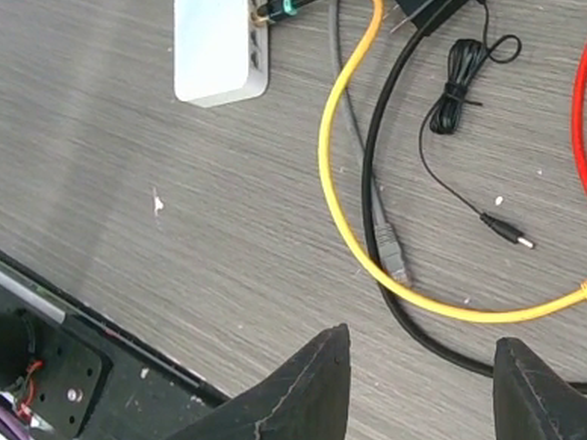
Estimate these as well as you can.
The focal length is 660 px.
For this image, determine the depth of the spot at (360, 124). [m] approximately 0.447m
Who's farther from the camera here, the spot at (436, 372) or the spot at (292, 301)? the spot at (292, 301)
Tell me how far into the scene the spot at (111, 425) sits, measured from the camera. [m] approximately 0.523m
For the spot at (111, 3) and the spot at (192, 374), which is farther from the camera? the spot at (111, 3)
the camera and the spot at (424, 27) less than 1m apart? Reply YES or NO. YES
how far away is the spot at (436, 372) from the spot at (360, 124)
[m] approximately 0.174m
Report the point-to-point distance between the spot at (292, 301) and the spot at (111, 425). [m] approximately 0.185m
